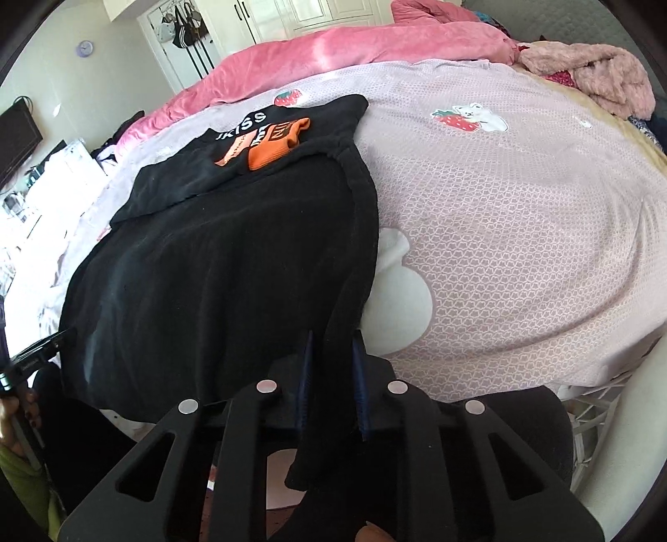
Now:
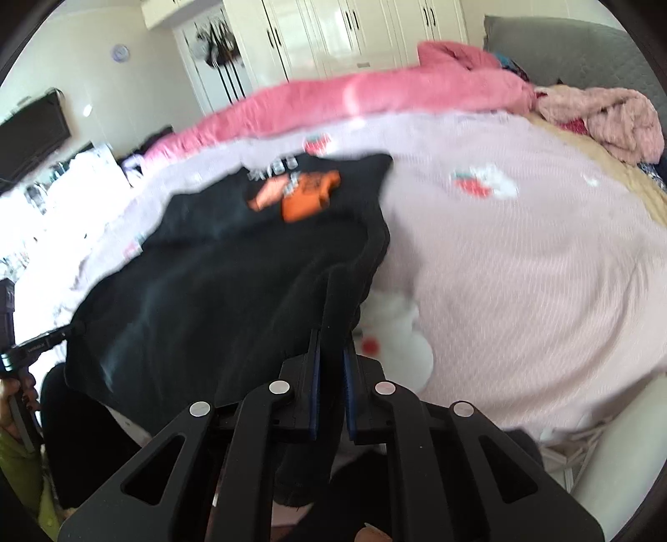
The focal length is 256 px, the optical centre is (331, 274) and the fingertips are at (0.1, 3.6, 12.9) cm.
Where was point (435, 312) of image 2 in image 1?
[429, 245]
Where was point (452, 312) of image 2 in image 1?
[451, 243]
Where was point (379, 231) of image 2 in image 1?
[354, 163]
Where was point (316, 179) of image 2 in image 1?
[284, 125]
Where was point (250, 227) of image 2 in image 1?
[216, 183]
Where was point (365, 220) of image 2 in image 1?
[338, 156]
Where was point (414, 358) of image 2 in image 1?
[409, 300]
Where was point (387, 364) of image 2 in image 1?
[375, 310]
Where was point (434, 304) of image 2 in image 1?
[428, 236]
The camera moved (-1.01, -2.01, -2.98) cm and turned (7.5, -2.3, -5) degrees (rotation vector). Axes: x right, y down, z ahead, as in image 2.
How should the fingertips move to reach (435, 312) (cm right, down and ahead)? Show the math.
In image 1: (429, 245)
Lens distortion: too large to triangulate
Depth ≈ 16.3 cm
Right of the camera ≈ 7.1 cm
Down from the camera ≈ 2.6 cm
Offset = (right, down, depth) − fingertips = (7.1, 2.6, 16.3) − (0.1, 3.6, 12.9) = (7.0, -1.0, 3.4) cm
If I closed now, would that point be between the fingertips? no
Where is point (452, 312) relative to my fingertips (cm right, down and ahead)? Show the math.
In image 1: (451, 243)
Lens distortion: too large to triangulate
Depth ≈ 16.0 cm
Right of the camera ≈ 8.3 cm
Down from the camera ≈ 2.6 cm
Offset = (right, down, depth) − fingertips = (8.3, 2.6, 16.0) − (0.1, 3.6, 12.9) = (8.2, -1.0, 3.1) cm
If I closed now, would that point be between the fingertips? no
